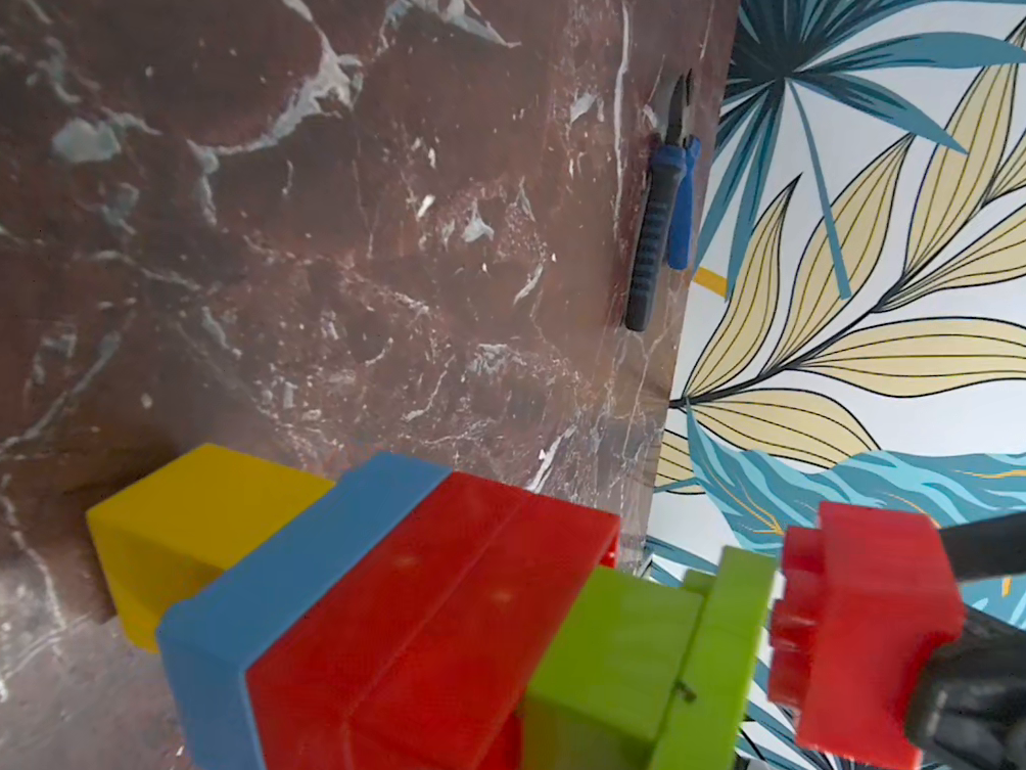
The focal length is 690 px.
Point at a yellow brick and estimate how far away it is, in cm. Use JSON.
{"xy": [206, 508], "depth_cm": 13.8}
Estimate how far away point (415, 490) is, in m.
0.141
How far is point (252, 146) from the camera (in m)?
0.160
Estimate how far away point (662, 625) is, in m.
0.108
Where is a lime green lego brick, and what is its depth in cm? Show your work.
Location: (595, 699)
Edges: (527, 687), (658, 734)
Size in pixels = sqrt((658 - 527)**2 + (734 - 687)**2) = 139 px
Actual size ~ 1.9 cm
Distance = focal length * actual size / size in pixels = 690 * 1.9 / 139 = 9.4 cm
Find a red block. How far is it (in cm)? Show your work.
Location: (868, 610)
Edges: (844, 756), (886, 510)
Size in pixels = sqrt((886 - 844)**2 + (756 - 510)**2) = 250 px
Actual size ~ 4.2 cm
Distance = focal length * actual size / size in pixels = 690 * 4.2 / 250 = 11.6 cm
